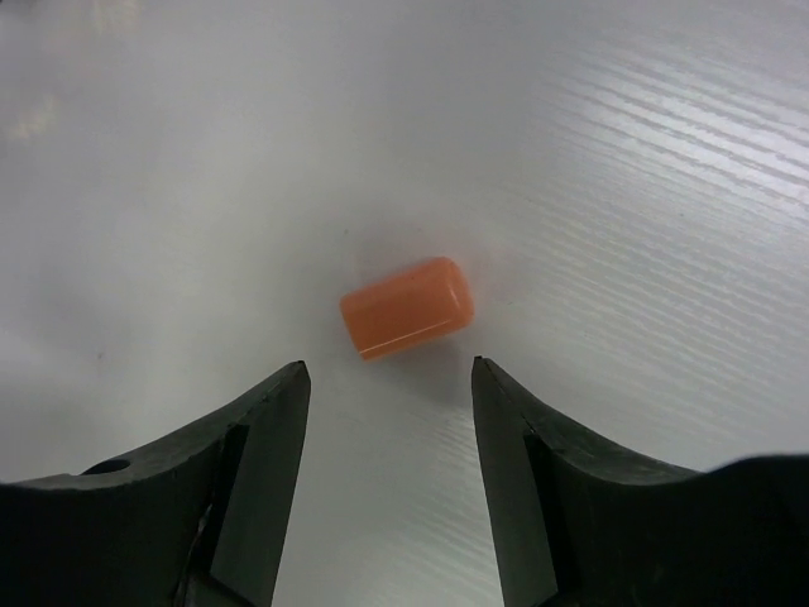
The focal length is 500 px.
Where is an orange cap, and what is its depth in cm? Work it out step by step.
Position in the image: (420, 304)
Endpoints: (350, 333), (466, 285)
Size in pixels = √((466 - 350)² + (333 - 285)²) = 126 px
Real size ≈ 4.1 cm
Distance from the camera = focal length · real size / size in pixels = 500 · 4.1 / 126 = 16.3 cm
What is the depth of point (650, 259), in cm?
15.3
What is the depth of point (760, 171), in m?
0.142
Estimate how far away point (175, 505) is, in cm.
6.4
